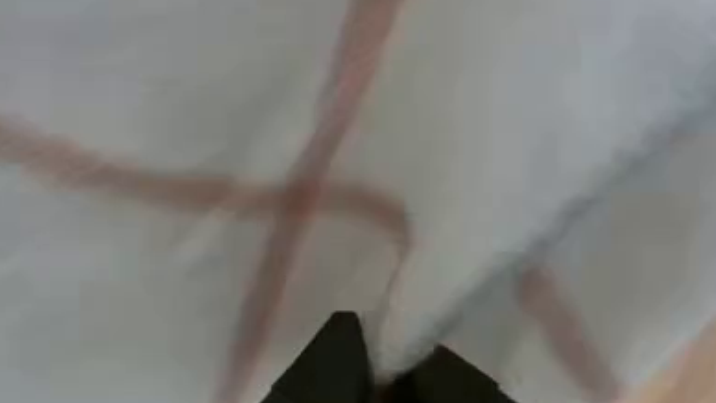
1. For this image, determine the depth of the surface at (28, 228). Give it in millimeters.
around 174 mm
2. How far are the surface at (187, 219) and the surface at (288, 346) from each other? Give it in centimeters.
around 5.3 cm
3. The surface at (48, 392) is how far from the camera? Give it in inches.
around 6.8 in
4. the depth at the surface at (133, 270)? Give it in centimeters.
around 18.2 cm
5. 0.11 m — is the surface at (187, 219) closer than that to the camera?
nope
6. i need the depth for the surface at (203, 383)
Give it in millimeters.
around 188 mm
